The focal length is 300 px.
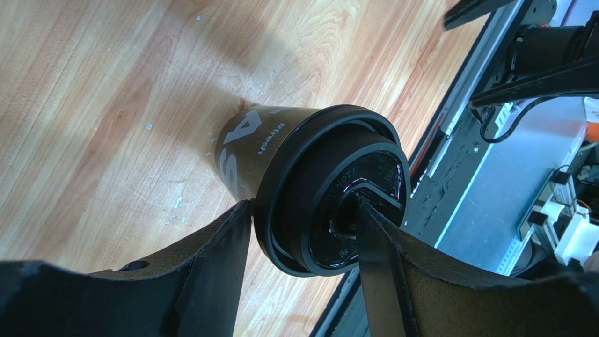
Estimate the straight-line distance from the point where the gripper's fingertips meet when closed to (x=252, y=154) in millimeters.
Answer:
37

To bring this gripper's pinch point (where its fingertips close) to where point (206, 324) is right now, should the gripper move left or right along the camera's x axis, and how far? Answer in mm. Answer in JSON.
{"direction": "left", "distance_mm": 25}

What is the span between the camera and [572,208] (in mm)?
825

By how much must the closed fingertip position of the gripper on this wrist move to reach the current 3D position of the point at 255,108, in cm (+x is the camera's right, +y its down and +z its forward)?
(-3.1, -6.0, 4.9)

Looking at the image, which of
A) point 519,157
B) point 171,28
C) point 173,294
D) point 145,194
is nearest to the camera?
point 173,294

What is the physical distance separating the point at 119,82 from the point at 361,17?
184 mm

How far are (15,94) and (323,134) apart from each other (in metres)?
0.145

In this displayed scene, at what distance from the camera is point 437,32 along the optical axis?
1.000 feet

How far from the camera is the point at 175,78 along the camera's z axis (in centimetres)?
17.8

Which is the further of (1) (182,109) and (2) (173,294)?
(1) (182,109)

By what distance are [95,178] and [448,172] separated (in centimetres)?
38.4

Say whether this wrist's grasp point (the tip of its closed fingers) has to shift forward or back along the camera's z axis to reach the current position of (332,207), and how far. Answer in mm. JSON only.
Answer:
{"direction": "back", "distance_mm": 19}

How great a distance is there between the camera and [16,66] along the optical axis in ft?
0.454

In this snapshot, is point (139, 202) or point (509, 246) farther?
point (509, 246)

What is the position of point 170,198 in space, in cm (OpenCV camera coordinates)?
(-8.8, 1.8, 19.9)

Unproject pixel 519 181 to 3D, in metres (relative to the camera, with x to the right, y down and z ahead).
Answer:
(0.412, 0.019, 0.576)

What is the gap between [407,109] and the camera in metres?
0.316

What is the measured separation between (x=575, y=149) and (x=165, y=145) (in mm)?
938

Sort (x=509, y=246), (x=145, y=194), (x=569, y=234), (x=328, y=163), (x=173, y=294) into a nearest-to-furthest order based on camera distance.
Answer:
1. (x=173, y=294)
2. (x=328, y=163)
3. (x=145, y=194)
4. (x=509, y=246)
5. (x=569, y=234)

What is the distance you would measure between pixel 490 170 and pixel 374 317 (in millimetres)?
462

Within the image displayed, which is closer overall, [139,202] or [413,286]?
[413,286]

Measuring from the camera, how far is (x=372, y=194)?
0.143 metres

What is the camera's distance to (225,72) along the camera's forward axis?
195 millimetres

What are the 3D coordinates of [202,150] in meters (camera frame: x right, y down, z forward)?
(-0.067, -0.014, 0.202)

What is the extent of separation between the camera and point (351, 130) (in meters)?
0.135

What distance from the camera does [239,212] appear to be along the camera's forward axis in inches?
4.86

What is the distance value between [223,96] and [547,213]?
84.3 cm
